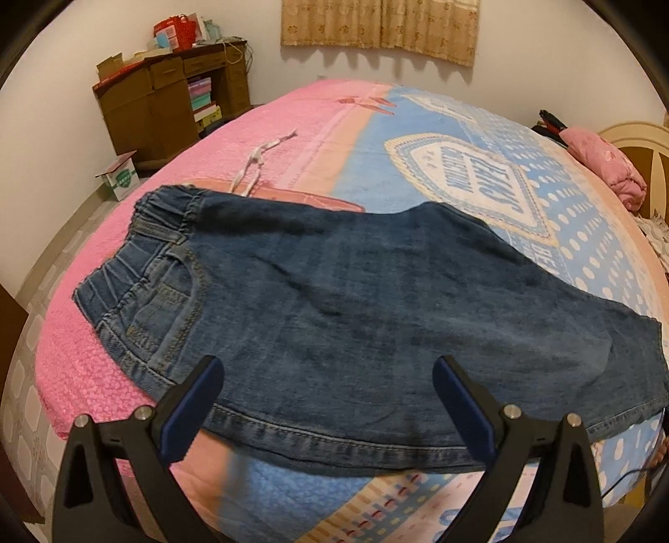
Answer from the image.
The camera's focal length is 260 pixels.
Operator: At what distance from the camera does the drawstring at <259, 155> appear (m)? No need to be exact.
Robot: 0.34
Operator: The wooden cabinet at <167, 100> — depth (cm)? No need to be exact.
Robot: 100
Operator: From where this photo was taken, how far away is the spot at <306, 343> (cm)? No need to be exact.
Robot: 18
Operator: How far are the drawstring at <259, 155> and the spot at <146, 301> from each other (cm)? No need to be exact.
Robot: 27
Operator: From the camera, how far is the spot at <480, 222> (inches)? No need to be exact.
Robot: 10
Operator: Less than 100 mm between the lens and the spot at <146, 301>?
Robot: No.
